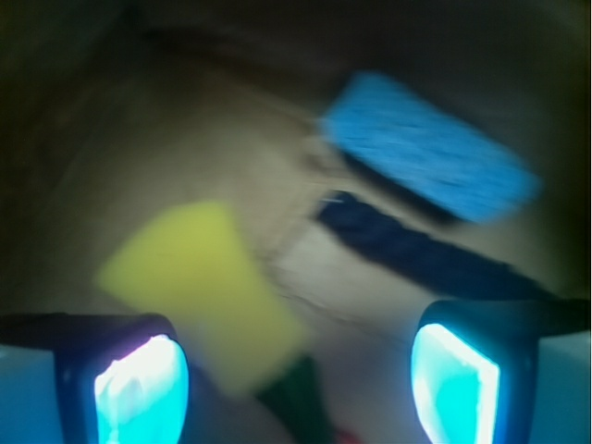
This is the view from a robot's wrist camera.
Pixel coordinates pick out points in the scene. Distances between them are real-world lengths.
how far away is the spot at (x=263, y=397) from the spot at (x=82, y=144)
0.119 m.
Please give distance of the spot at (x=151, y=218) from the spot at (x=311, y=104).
0.075 m.
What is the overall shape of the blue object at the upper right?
a rectangular block
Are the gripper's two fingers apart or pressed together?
apart
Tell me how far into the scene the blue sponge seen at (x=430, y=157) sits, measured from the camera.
0.098 m.
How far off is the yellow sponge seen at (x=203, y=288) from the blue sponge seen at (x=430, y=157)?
0.082 m.
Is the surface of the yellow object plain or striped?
plain
